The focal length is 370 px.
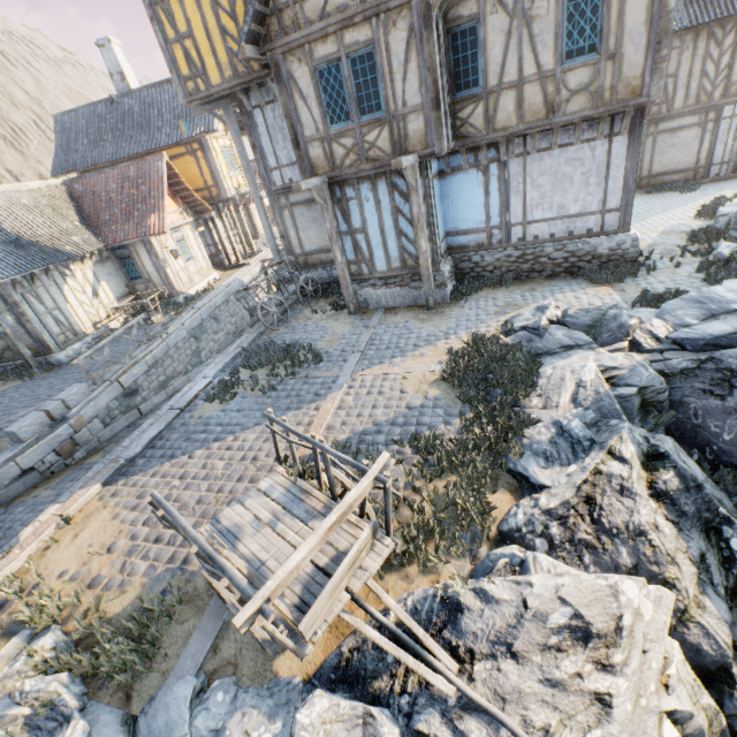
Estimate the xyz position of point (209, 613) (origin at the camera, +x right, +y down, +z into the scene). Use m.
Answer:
(-1.94, 2.98, 4.48)

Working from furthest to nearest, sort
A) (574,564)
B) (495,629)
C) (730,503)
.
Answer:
(730,503)
(574,564)
(495,629)

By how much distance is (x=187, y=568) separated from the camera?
5.17 m

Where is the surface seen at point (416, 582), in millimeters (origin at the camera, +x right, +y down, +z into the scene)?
(561, 2507, 4324)

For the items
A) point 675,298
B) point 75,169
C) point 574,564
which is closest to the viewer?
point 574,564

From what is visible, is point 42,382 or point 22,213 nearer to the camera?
point 42,382

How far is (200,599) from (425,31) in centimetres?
1125

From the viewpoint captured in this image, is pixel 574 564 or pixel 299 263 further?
pixel 299 263

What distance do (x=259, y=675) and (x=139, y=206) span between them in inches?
748

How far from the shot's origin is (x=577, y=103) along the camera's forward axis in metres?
8.64

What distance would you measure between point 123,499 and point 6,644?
2289 mm

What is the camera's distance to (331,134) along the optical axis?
963cm

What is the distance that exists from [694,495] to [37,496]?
41.0 ft

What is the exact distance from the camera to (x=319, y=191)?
33.6 ft

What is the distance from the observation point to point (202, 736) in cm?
339

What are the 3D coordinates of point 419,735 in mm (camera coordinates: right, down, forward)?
(413, 2959, 2973)

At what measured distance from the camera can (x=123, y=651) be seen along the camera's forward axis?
4.28 m

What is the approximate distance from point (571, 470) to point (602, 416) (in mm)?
1504

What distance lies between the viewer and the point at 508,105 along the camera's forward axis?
9.07 m

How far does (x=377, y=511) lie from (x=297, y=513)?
1.30 meters

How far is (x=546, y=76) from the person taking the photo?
8547 millimetres

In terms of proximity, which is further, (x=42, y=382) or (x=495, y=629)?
(x=42, y=382)

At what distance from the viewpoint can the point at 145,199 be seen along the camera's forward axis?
16.7 meters
